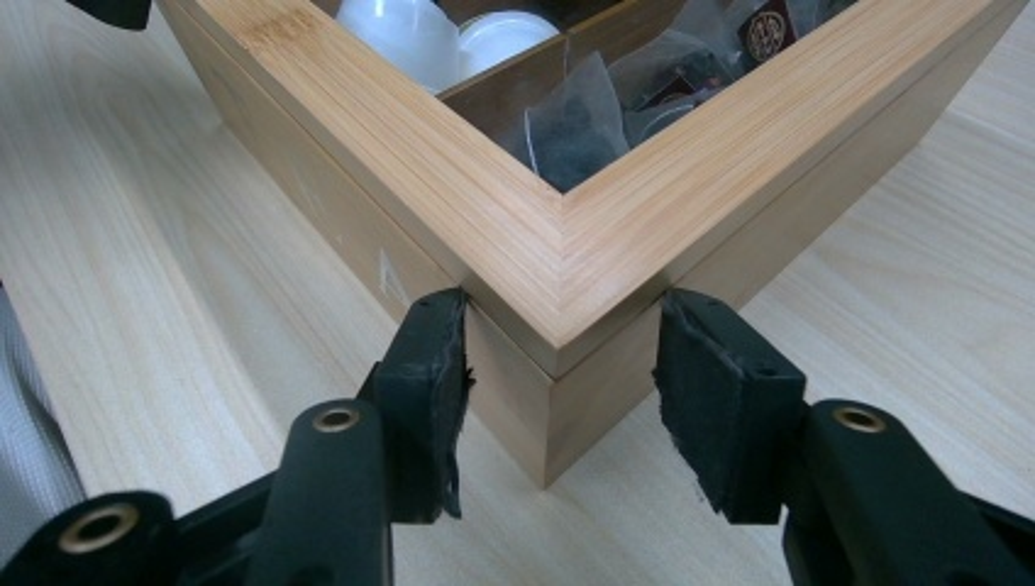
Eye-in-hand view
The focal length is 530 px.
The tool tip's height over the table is 0.06m.
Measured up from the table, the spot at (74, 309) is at 0.00m.
